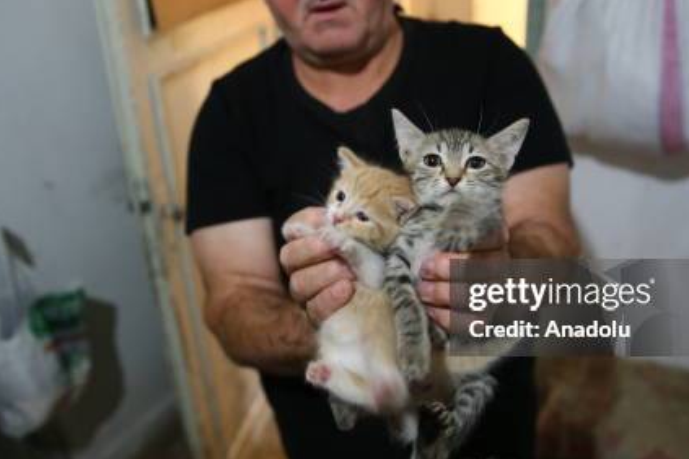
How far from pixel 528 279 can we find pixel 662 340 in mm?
227

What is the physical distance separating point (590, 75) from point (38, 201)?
1.52 metres

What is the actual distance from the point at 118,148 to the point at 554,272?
5.30 feet

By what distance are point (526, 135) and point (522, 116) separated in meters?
0.03

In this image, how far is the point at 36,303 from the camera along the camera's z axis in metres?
1.60

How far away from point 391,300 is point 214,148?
1.41 feet

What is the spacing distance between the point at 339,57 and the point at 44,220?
1.41 m

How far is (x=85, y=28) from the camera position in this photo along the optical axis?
1.69m

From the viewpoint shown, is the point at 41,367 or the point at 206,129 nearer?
the point at 206,129

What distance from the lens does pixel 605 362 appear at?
5.20 feet

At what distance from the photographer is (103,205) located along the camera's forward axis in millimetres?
1903

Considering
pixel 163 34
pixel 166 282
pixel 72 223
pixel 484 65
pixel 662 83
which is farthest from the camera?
pixel 72 223

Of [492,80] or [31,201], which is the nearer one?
[492,80]

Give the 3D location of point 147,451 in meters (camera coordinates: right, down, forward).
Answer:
(-0.76, 0.86, 2.27)

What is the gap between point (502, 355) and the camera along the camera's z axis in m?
0.66

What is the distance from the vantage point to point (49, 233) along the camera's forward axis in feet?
5.75

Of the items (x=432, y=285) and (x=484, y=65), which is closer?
(x=432, y=285)

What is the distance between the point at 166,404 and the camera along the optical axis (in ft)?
7.77

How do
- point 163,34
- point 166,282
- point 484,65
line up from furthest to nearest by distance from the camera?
point 166,282, point 163,34, point 484,65

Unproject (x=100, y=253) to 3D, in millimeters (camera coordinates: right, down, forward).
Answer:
(-816, 76, 1927)

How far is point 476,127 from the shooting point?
57 centimetres

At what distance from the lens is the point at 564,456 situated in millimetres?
1691

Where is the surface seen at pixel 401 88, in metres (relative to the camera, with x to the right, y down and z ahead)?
(0.06, -0.16, 0.63)
